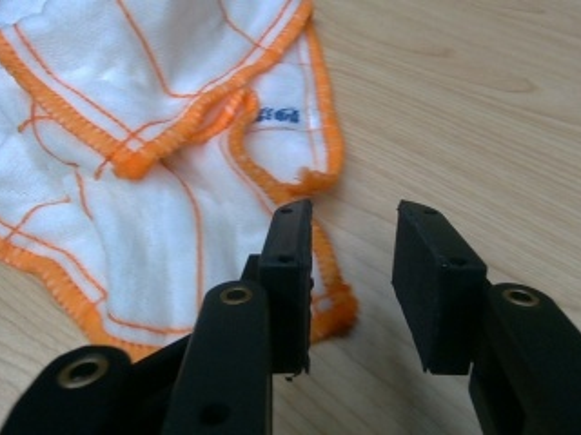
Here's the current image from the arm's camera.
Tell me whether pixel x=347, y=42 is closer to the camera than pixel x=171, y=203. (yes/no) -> no
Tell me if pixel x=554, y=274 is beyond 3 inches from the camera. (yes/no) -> yes
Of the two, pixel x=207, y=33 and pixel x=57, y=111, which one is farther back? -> pixel x=207, y=33
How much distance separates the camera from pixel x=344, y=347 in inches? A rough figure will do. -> 5
